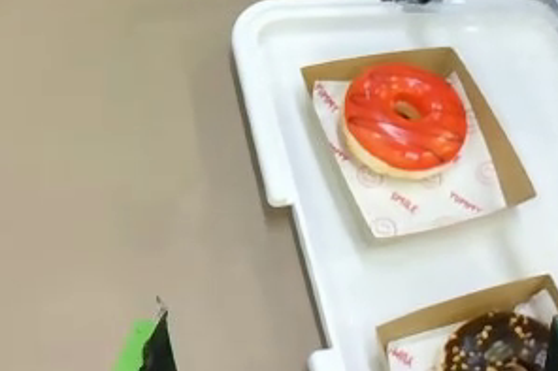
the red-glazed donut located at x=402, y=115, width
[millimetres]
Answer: approximately 89 mm
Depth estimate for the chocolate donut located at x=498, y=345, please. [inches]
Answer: approximately 15.4 in
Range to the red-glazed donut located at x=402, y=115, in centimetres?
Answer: approximately 49.3 cm
